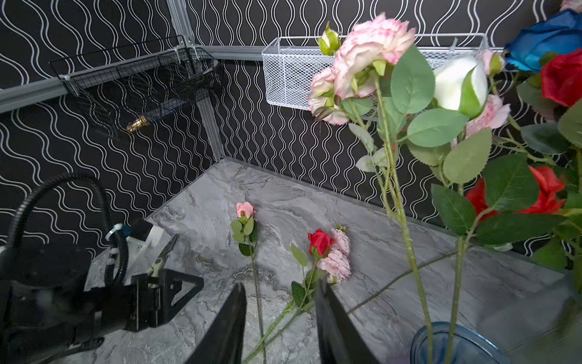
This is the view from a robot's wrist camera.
Would at least one of these be false in the camera view: 'the pink bloom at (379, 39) is right of the gripper', 'the gripper is left of the pink bloom'?
no

Would a person facing the camera need to reach to their left to get the vase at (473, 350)?
yes

To widen the gap between the pink bloom and the vase by moving only the vase, should it be shoved right or left in the image?
right

Using top-left origin pixel coordinates, which of the vase or the pink bloom has the minimum vertical coordinate?
the pink bloom

